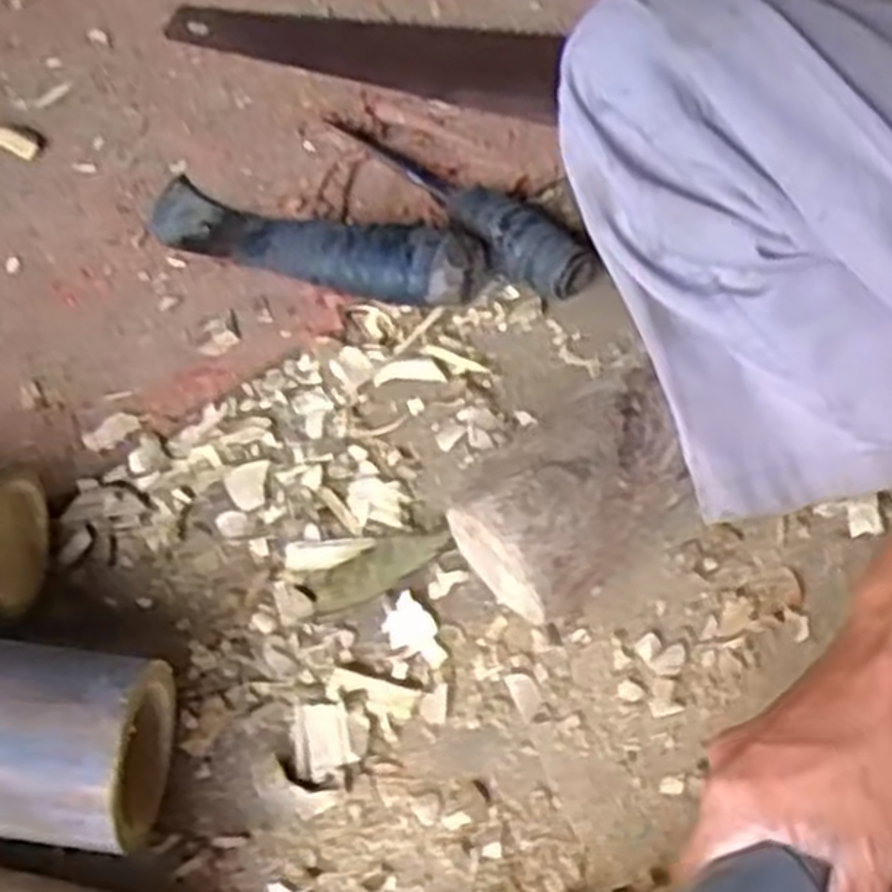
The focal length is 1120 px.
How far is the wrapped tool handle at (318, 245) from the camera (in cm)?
62.1
